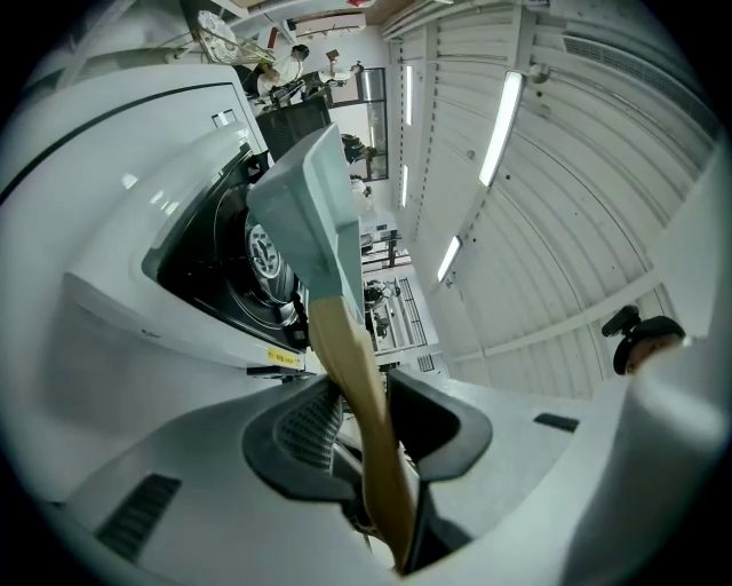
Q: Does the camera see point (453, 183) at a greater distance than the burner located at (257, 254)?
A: yes
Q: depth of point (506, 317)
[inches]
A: Close to 81.9 inches.
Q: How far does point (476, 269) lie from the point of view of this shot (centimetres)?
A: 263.1 centimetres or so.
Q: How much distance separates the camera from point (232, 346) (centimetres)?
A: It's roughly 14.3 centimetres from the lens.
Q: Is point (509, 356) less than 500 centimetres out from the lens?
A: yes
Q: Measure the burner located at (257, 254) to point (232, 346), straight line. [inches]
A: Somewhere around 4.7 inches.
